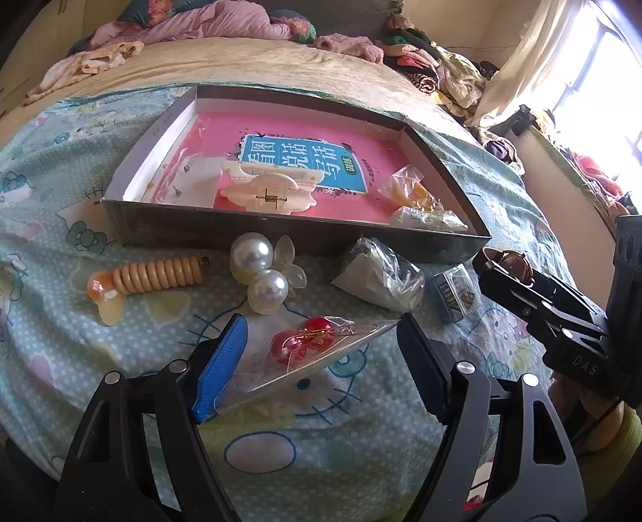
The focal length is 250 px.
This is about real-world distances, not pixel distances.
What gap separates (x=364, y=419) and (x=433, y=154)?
28.8cm

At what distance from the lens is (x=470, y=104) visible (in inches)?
48.27

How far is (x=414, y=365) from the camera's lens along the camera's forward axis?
3.29 inches

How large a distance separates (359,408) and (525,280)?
0.161 m

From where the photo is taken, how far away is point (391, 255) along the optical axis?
14.9cm

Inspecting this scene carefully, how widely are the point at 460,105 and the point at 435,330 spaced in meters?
1.788

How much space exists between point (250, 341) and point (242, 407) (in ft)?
0.121

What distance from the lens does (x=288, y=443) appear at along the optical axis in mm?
97

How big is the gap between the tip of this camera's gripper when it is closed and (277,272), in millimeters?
35

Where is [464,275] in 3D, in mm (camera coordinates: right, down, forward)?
(118, 16, 180)

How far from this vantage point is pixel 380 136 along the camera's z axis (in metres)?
0.320

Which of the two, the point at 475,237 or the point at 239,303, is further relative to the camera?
the point at 475,237

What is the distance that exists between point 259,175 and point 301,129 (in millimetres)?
154

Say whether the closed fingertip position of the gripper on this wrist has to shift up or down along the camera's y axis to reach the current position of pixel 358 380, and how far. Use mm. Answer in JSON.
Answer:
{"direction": "down", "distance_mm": 36}

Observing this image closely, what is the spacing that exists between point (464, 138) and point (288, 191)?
66.6cm

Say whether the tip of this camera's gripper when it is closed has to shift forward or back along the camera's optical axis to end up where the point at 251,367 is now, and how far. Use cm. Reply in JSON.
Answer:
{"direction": "back", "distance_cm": 2.1}

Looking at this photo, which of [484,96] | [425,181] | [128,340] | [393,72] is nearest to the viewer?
[128,340]

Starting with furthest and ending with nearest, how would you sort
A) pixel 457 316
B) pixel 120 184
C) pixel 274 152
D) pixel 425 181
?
pixel 425 181 → pixel 274 152 → pixel 457 316 → pixel 120 184

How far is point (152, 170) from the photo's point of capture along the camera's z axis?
0.536ft

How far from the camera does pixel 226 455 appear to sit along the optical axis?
84 millimetres

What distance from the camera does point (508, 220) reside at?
32.7 centimetres

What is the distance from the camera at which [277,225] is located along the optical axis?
13.2cm

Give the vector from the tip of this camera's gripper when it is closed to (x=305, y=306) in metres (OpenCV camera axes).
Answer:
(-0.009, -0.004, 0.019)

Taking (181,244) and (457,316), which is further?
(457,316)

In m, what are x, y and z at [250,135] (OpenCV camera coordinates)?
(-0.076, -0.129, 0.236)

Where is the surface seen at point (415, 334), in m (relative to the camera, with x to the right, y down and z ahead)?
(0.037, 0.030, 0.088)

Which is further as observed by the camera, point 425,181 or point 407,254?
point 425,181
